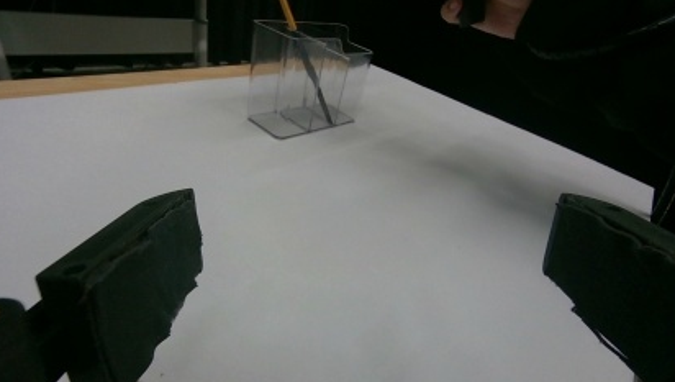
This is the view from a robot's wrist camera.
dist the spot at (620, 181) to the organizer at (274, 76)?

480 mm.

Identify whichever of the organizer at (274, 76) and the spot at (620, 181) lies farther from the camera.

The spot at (620, 181).

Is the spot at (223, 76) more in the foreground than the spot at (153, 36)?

Yep.

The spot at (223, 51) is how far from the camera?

2224 mm.

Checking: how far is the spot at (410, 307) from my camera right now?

222 mm.

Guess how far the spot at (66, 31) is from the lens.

1373 mm.

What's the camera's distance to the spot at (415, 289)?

236 mm.

